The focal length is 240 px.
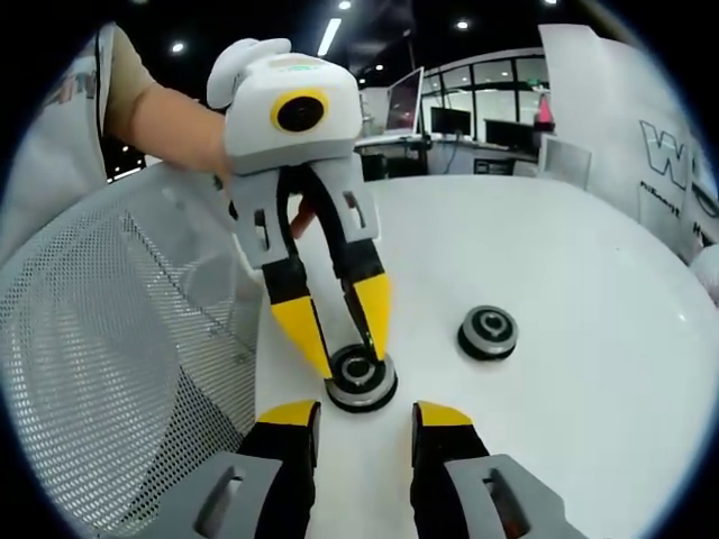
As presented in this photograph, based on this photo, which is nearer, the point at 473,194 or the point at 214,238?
the point at 214,238

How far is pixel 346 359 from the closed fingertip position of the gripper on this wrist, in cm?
2.4

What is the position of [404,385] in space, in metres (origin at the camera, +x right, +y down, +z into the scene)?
(0.027, 0.063, 0.139)

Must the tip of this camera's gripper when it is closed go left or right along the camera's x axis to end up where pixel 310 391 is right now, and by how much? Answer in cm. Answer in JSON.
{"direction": "left", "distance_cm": 3.8}

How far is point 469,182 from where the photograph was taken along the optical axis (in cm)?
53.6

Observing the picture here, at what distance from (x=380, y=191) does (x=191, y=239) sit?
37.8 centimetres

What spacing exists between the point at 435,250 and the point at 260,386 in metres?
0.225

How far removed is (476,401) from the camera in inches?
4.81

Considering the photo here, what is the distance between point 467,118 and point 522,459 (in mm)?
2819

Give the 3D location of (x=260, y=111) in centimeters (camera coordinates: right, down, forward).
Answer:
(-4.9, -8.4, 8.4)

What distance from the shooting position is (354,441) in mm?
112

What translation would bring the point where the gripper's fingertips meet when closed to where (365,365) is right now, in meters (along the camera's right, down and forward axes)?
(-0.002, -0.016, 0.005)

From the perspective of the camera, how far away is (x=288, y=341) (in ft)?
0.576

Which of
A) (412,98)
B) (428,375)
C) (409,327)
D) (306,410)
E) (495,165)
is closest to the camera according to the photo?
(306,410)

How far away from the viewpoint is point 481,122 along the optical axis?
104.80 inches

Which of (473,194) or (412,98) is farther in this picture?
(412,98)

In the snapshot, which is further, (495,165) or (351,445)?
(495,165)

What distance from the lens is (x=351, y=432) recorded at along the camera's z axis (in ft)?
0.383

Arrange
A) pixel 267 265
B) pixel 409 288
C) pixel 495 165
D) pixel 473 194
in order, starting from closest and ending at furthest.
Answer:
1. pixel 267 265
2. pixel 409 288
3. pixel 473 194
4. pixel 495 165

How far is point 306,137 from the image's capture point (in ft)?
0.353

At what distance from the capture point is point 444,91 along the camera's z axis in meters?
2.901

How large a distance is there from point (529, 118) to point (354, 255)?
347.0 centimetres

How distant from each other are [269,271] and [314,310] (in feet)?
0.102

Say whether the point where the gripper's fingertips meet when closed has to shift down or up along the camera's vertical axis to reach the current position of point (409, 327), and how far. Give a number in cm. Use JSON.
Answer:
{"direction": "up", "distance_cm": 3.0}

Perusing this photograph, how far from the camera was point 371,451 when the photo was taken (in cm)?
10.7

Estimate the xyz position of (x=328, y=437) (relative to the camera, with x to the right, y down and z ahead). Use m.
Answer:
(-0.019, 0.087, 0.115)

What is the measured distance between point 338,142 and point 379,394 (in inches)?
5.65
